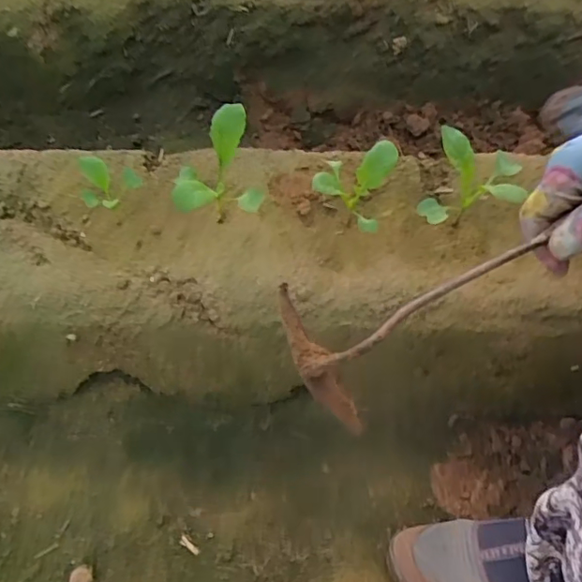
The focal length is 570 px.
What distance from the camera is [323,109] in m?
0.846

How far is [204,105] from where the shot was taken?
2.876 ft

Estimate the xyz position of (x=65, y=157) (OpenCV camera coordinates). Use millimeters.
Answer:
(-276, -163, 705)

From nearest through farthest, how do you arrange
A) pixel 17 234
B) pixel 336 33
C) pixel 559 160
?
pixel 559 160 < pixel 17 234 < pixel 336 33

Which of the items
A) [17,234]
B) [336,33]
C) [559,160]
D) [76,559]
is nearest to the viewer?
[559,160]

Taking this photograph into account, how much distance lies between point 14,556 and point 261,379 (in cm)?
30.9

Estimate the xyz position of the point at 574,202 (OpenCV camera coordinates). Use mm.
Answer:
(195, -60, 383)

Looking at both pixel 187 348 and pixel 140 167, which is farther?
pixel 140 167

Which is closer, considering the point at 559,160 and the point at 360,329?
the point at 559,160

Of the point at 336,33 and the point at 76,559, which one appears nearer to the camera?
the point at 76,559

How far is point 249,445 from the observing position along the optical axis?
0.655 metres

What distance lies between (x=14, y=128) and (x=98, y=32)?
0.210 m

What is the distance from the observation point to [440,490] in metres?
0.602

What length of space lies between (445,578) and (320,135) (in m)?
0.612

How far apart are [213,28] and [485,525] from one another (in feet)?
2.435

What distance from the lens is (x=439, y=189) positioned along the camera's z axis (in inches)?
25.66

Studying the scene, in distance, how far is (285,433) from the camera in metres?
0.655

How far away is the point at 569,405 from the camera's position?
63.9cm

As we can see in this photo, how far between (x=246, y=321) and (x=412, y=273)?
18.3 centimetres

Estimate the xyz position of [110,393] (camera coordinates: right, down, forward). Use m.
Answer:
(-0.208, 0.118, 0.659)

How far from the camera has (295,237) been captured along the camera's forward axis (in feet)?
2.051

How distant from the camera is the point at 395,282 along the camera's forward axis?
0.591 m

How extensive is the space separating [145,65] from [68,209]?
32.6 cm
